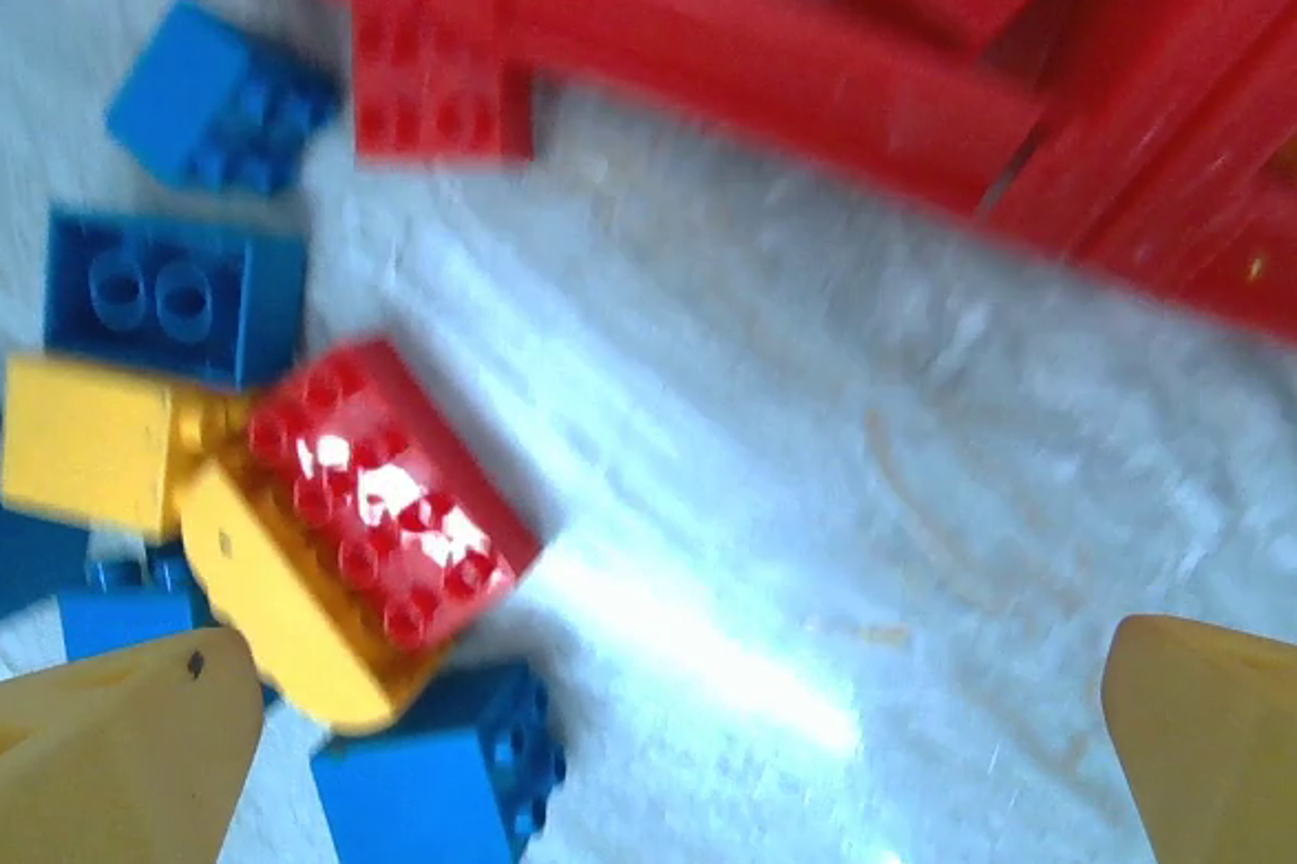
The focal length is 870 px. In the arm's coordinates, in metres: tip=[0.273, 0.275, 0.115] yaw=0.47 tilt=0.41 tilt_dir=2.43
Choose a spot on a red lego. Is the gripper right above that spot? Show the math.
Red lego: at (392, 493)
Going straight down, the gripper lands at: (751, 473)
Gap right in the image ≈ -0.073 m
Gap up in the image ≈ -0.001 m
Image right, in the arm's axes = (cos(yaw), sin(yaw)) = (cos(0.47), sin(0.47)) = (0.892, 0.453)
Image up, in the arm's axes = (-sin(yaw), cos(yaw)) = (-0.453, 0.892)
Move = gap right * image right + gap up * image up = -0.073 * (0.892, 0.453) + (-0.001) * (-0.453, 0.892) = (-0.065, -0.034) m
Goal = tip + move = (0.273, 0.275) + (-0.065, -0.034) = (0.208, 0.241) m
Length of the move = sqrt((-0.065)^2 + (-0.034)^2) = 0.073 m
Lined up (within 0.02 m)? 0.073 >= 0.02, so no
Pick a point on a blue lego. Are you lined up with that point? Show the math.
Blue lego: at (219, 107)
Going straight down, the gripper lands at: (751, 473)
Gap right in the image ≈ -0.099 m
Gap up in the image ≈ 0.077 m
Image right, in the arm's axes = (cos(yaw), sin(yaw)) = (cos(0.47), sin(0.47)) = (0.892, 0.453)
Image up, in the arm's axes = (-sin(yaw), cos(yaw)) = (-0.453, 0.892)
Move = gap right * image right + gap up * image up = -0.099 * (0.892, 0.453) + 0.077 * (-0.453, 0.892) = (-0.123, 0.024) m
Goal = tip + move = (0.273, 0.275) + (-0.123, 0.024) = (0.150, 0.299) m
Length of the move = sqrt((-0.123)^2 + 0.024^2) = 0.125 m
Lined up (within 0.02 m)? 0.125 >= 0.02, so no
